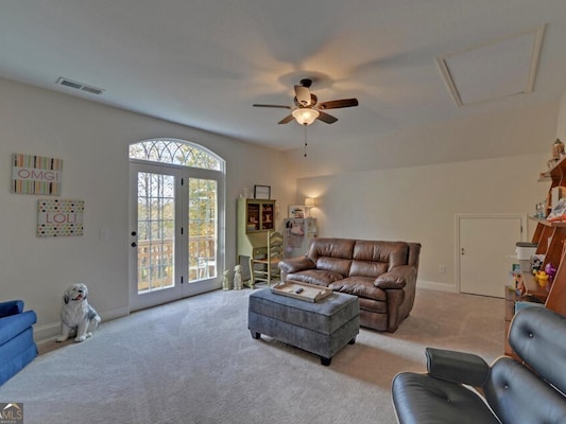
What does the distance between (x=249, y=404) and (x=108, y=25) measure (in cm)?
299

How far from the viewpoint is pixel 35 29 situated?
2.22 metres

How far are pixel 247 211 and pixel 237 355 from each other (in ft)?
9.75

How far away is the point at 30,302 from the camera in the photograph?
10.5ft

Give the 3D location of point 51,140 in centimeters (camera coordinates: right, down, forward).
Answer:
(-264, -82, 335)

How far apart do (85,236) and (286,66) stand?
3.16 meters

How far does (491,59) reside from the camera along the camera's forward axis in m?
2.42

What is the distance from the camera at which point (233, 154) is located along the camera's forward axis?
17.5 feet

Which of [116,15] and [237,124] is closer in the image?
[116,15]

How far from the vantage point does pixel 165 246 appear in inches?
174

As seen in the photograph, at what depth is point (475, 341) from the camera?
2835 millimetres

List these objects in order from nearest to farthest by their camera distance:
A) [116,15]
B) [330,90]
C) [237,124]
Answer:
[116,15] < [330,90] < [237,124]

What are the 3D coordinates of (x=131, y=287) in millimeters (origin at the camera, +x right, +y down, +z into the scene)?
(-2121, 1069, 4049)

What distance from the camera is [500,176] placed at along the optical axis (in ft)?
13.7

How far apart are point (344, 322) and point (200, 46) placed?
284 cm

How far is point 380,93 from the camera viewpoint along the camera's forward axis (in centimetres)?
321

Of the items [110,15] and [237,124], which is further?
[237,124]

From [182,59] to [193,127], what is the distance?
7.01 feet

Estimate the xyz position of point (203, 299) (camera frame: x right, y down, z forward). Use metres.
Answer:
(-1.27, 1.41, 4.56)

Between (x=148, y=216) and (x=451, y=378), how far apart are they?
4.12 meters

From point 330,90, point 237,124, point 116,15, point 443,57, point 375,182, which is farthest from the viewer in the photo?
point 375,182

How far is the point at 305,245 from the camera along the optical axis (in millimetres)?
6280

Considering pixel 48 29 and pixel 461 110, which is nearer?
pixel 48 29
